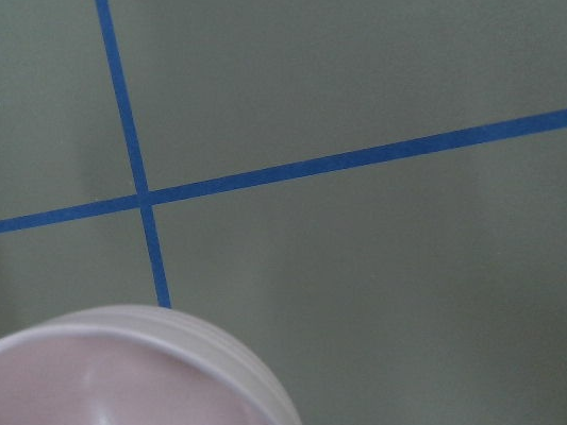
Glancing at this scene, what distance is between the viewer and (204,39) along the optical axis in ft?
1.08

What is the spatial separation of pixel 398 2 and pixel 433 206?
12.3 centimetres

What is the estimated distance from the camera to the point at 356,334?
12.55 inches

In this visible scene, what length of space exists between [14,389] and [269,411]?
0.296 feet

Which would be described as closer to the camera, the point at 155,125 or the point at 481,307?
the point at 481,307

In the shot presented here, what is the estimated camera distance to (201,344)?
16.4 cm

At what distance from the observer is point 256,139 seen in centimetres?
32.5

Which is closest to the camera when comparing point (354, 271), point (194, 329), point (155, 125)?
point (194, 329)

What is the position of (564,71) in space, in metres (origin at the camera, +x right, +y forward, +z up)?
(0.154, 0.276, 0.077)

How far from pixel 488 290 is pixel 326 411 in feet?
0.43

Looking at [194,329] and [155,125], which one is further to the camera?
[155,125]

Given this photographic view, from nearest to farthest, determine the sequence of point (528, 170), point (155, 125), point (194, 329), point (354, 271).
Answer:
point (194, 329), point (528, 170), point (354, 271), point (155, 125)

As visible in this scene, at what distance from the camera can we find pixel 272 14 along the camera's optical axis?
0.32m

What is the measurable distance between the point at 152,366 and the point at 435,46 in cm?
23.5

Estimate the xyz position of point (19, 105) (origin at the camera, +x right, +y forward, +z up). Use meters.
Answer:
(-0.202, 0.372, 0.082)

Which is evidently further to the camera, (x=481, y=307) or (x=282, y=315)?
(x=282, y=315)

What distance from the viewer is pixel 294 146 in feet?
1.05

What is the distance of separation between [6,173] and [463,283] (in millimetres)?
344

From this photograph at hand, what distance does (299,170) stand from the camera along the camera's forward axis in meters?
0.32

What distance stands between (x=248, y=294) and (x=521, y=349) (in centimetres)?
17.3

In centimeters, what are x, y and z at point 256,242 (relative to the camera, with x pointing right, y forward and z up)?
(-1.8, 33.2, -2.1)

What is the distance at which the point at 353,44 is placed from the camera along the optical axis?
0.30 meters

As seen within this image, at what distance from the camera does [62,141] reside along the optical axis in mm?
365
